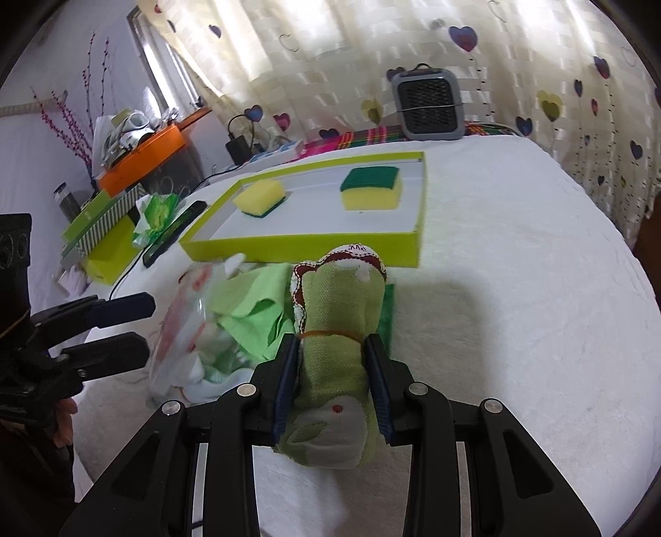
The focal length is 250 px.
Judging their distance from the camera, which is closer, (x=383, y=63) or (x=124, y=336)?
(x=124, y=336)

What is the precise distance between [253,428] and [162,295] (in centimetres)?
28.8

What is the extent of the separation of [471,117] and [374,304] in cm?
58.2

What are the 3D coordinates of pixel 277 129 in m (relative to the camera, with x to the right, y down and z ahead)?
(-0.127, -0.367, 0.548)

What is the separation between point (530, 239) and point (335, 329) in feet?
0.599

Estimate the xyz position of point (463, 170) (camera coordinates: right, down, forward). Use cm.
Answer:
(16.6, -13.0, 26.1)

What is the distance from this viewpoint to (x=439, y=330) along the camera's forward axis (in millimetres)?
143

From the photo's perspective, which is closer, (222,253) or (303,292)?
(303,292)

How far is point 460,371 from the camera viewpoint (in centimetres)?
12.0

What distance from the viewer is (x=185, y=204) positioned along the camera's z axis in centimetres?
51.0

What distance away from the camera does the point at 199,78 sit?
42.5 cm

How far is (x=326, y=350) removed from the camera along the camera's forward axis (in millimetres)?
103

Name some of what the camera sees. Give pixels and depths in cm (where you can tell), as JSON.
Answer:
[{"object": "rolled green sock", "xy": [337, 331], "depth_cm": 10.8}, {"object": "tray", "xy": [419, 198]}]

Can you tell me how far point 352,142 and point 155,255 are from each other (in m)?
0.444

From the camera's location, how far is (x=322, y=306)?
0.114m

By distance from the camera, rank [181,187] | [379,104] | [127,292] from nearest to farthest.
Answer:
1. [127,292]
2. [379,104]
3. [181,187]

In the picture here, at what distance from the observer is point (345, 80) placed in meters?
0.432

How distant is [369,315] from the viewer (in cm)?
11.5
